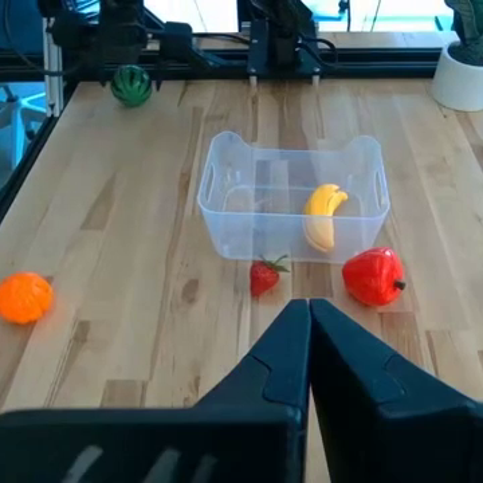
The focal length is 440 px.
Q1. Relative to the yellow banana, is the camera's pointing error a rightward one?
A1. no

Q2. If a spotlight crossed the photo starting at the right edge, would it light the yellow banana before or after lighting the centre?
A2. before

